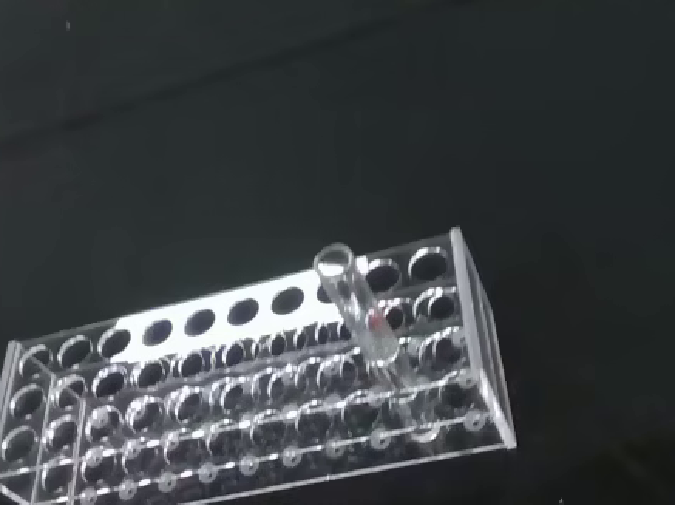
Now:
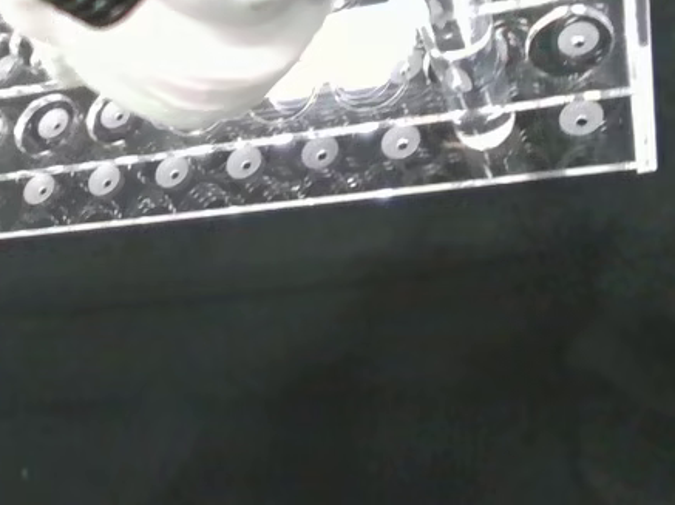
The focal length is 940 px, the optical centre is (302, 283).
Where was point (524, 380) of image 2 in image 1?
out of view
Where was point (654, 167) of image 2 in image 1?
[515, 445]
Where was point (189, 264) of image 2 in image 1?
out of view
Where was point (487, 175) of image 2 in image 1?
[431, 454]
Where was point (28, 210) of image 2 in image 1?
[161, 497]
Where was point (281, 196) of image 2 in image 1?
[315, 475]
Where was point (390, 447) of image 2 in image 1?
out of view
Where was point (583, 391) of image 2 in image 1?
out of view
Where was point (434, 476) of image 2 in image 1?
out of view
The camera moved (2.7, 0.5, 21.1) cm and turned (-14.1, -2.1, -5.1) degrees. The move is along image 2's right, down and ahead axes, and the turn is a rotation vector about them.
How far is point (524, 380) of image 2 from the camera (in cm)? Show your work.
In image 1: out of view, so can't triangulate
Depth ~ 22.5 cm
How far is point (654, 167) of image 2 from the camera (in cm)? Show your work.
In image 1: (515, 445)
Lens distortion: small
Without the rotation = (515, 445) rotated by (14.1, 2.1, 5.1) degrees = (543, 232)
Disparity in x = 543 - 654 = -111 px
Pixels from centre = 543 - 302 = 241 px
Depth = (focal length * move right - pixels from centre * move ahead) / disparity = (940 * 2.7 - 241 * 21.1) / (-111) = (2538 - 5085.1) / (-111) = -2547.1 / (-111) = 22.9 cm
